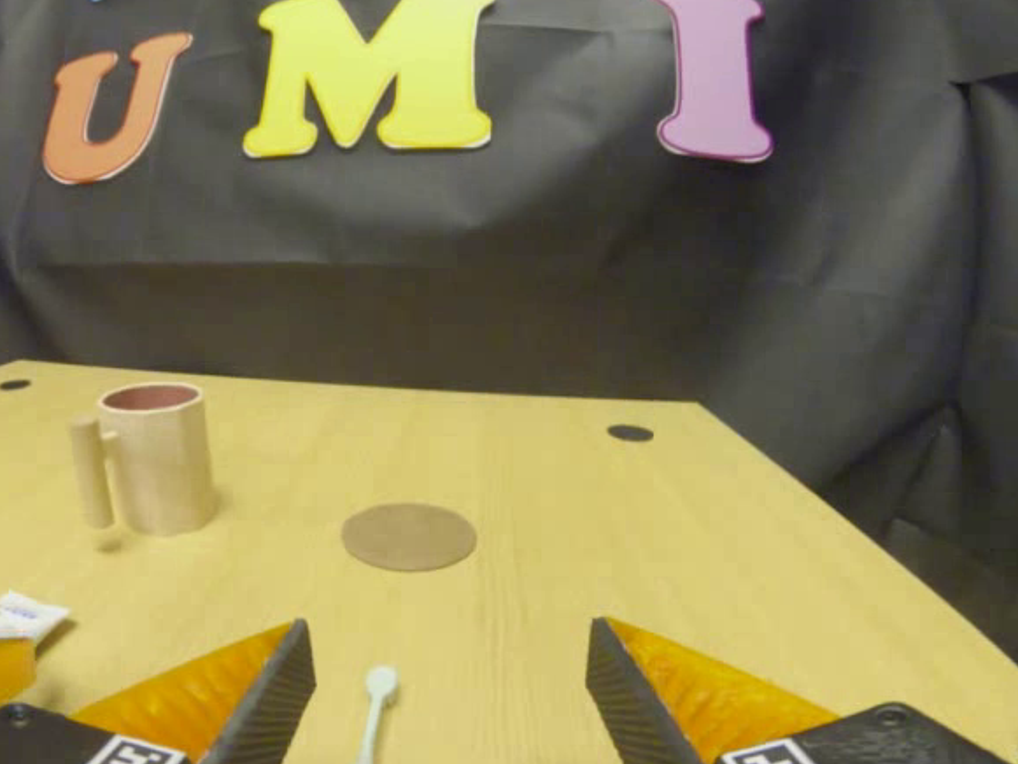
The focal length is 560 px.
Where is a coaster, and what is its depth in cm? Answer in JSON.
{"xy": [407, 535], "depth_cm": 36.2}
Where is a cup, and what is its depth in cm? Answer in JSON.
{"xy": [142, 442], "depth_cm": 31.2}
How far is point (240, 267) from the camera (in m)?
0.74
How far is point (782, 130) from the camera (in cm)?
59.1
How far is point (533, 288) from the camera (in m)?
0.70
